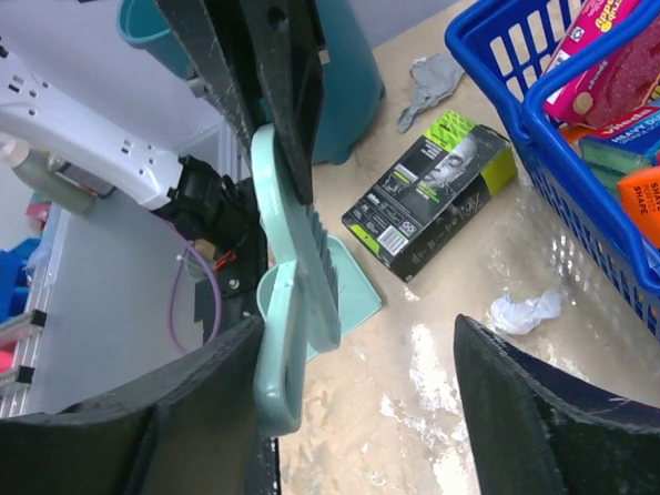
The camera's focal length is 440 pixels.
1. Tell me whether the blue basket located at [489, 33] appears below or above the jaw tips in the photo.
Above
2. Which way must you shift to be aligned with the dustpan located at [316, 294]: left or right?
Left
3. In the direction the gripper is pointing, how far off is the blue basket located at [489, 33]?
280 millimetres
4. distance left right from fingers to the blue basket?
Right 100 millimetres
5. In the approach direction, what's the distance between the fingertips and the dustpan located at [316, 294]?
43 millimetres
